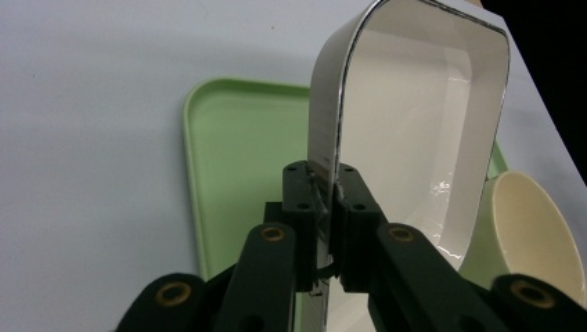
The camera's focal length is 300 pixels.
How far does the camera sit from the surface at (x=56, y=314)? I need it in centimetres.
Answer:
13.6
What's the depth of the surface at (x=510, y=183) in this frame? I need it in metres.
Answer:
0.269
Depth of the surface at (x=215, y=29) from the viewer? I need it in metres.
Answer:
0.237
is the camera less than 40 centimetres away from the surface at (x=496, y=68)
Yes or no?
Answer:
yes
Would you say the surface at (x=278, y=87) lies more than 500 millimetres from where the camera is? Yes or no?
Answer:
no
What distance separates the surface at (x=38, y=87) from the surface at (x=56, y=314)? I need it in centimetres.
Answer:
11.9
